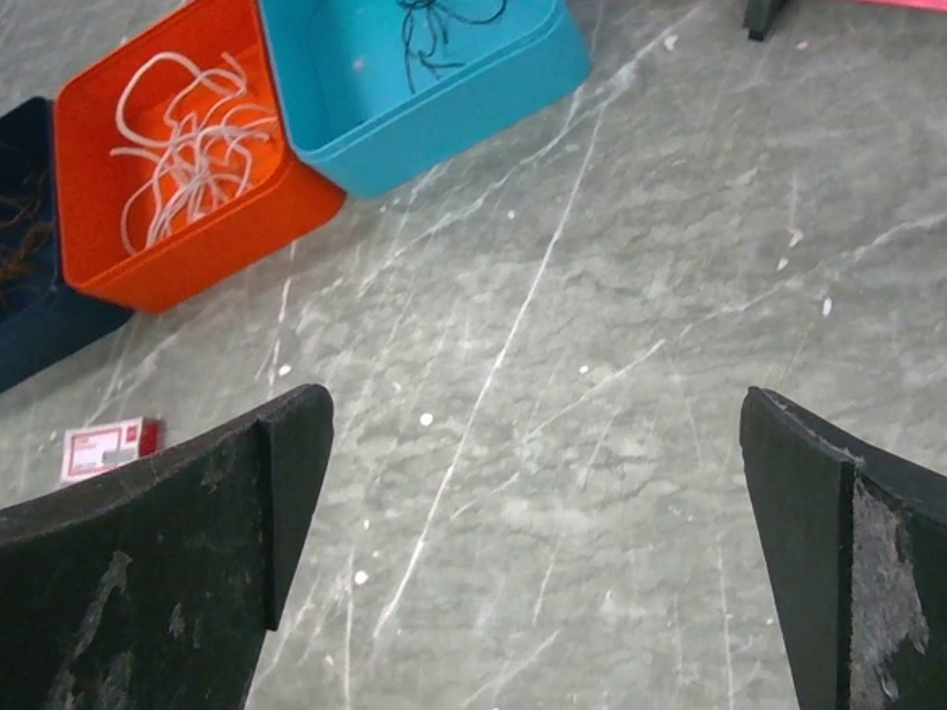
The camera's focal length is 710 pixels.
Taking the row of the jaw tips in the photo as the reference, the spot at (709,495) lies below it.
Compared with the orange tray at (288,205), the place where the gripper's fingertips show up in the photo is lower.
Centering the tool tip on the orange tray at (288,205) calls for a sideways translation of 169 mm to the left.
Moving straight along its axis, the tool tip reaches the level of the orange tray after 258 mm.
